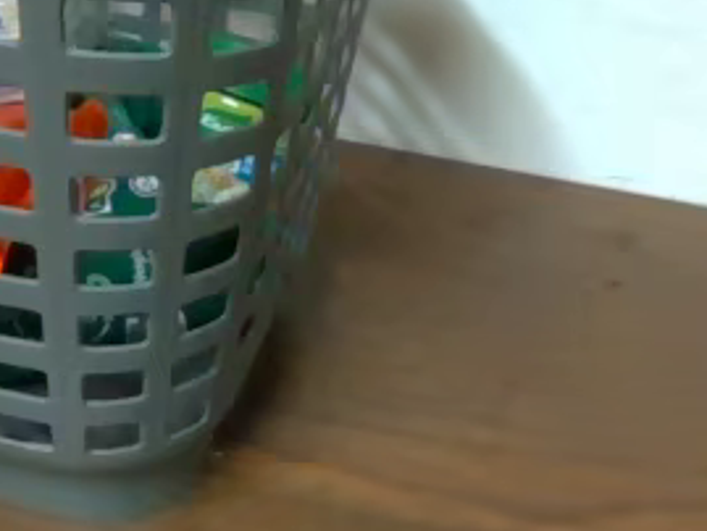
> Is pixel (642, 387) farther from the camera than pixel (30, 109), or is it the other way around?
It's pixel (642, 387).
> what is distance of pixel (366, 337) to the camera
Estimated at 43 centimetres.
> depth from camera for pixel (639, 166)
About 62 centimetres.
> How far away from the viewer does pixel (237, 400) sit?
It's about 38 centimetres away.
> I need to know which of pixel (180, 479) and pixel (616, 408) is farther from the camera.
It would be pixel (616, 408).
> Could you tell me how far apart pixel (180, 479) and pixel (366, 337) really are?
13 centimetres or so.
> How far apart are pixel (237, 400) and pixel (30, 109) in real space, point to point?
About 21 centimetres apart.
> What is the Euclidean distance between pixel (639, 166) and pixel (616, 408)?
Around 27 centimetres, point to point.
